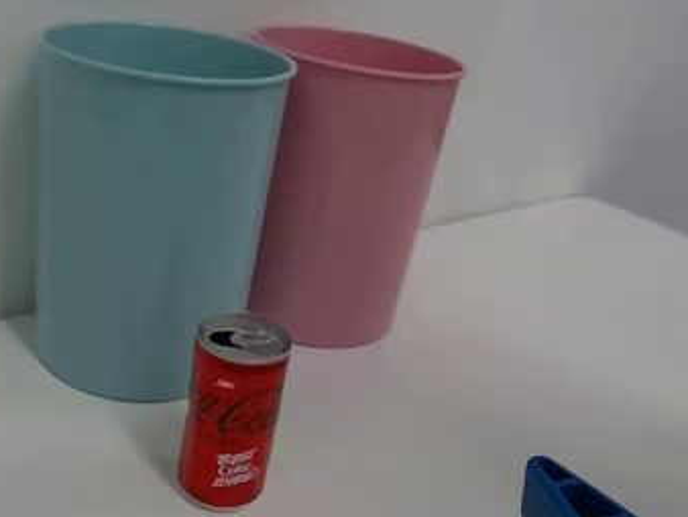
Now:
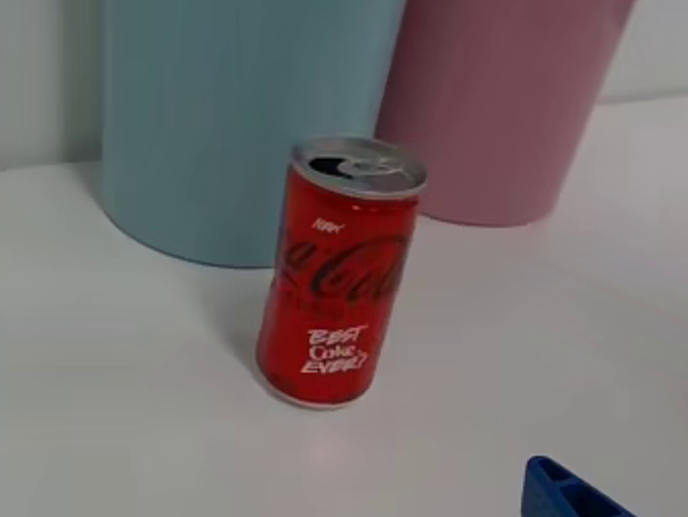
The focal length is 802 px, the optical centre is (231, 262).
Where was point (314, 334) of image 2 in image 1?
[221, 458]
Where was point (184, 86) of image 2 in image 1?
[108, 272]
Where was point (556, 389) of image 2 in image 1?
[395, 478]
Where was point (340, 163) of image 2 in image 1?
[231, 335]
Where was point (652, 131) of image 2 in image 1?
[466, 249]
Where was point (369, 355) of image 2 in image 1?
[260, 468]
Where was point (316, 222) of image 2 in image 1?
[218, 381]
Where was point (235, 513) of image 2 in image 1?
out of view
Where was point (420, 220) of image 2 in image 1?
[290, 347]
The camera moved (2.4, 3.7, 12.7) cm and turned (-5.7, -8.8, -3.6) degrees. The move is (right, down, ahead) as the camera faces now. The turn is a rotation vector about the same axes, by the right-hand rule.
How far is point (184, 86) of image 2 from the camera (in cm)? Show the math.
In image 1: (108, 272)
Lens distortion: small
Without the rotation = (108, 272) rotated by (5.7, 8.8, 3.6) degrees = (234, 188)
Disparity in y = 188 - 86 = 102 px
Pixels from centre = 188 - 262 = -74 px
Depth = (focal length * move down - pixels from centre * move ahead) / disparity = (802 * 3.7 - (-74) * 12.7) / 102 = (2967.4 - (-939.8)) / 102 = 3907.2 / 102 = 38.3 cm
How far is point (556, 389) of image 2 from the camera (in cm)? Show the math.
In image 1: (395, 478)
Lens distortion: small
Without the rotation = (395, 478) rotated by (5.7, 8.8, 3.6) degrees = (511, 416)
Disparity in x = 511 - 556 = -45 px
Pixels from centre = 511 - 231 = 280 px
Depth = (focal length * move right - pixels from centre * move ahead) / disparity = (802 * 2.4 - 280 * 12.7) / (-45) = (1924.8 - 3556) / (-45) = -1631.2 / (-45) = 36.2 cm
